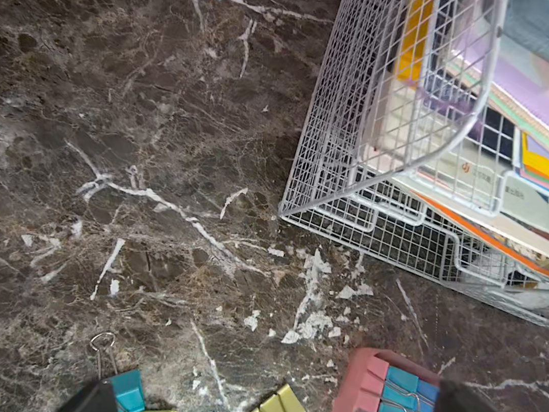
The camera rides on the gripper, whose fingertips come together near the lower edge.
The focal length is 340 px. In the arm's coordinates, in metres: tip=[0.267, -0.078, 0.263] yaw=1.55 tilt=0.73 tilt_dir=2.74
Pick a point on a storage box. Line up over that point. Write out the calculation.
Storage box: at (345, 409)
Where the gripper would land: (193, 314)
Gap right in the image ≈ 0.149 m
Gap up in the image ≈ -0.087 m
Image right, in the arm's axes = (cos(yaw), sin(yaw)) = (cos(1.55), sin(1.55)) = (0.021, 1.000)
Image up, in the arm's axes = (-sin(yaw), cos(yaw)) = (-1.000, 0.021)
Move = gap right × image right + gap up × image up = 0.149 × (0.021, 1.000) + (-0.087) × (-1.000, 0.021) = (0.090, 0.147) m
Goal = tip + move = (0.267, -0.078) + (0.090, 0.147) = (0.357, 0.069) m
Distance to move = √(0.090² + 0.147²) = 0.172 m
Lined up to begin with (within 0.02 m)? 0.172 ≥ 0.02, so no
